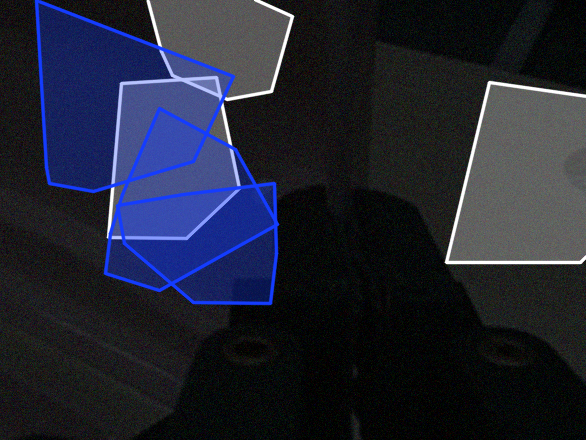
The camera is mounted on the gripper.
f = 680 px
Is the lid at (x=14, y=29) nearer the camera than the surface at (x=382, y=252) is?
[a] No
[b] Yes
[a]

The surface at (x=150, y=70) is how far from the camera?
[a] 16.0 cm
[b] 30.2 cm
[a]

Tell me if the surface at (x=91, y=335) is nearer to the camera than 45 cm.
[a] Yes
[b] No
[a]

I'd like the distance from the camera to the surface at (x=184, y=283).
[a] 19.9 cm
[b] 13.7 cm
[a]

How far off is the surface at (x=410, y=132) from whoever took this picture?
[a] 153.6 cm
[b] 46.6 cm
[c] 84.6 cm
[b]

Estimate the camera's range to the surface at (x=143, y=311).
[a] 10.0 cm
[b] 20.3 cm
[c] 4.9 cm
[b]

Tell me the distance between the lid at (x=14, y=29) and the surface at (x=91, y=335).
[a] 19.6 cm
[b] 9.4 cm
[b]

